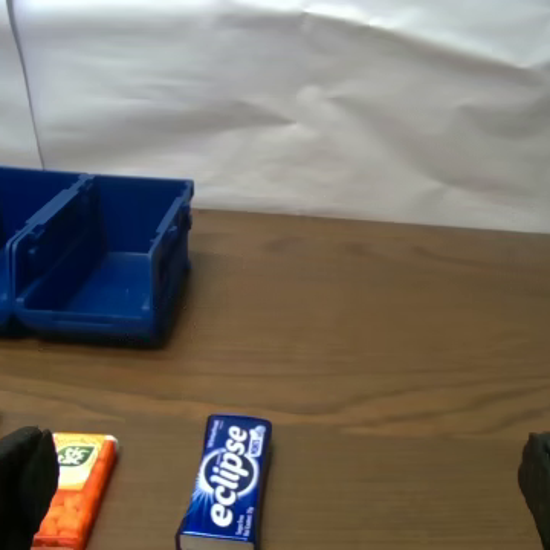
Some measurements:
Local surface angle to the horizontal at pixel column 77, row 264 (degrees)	86 degrees
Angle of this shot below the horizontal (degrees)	30 degrees
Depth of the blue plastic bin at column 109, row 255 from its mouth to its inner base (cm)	7.9 centimetres
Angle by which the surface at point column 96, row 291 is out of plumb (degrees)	87 degrees
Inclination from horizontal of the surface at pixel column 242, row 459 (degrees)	4 degrees
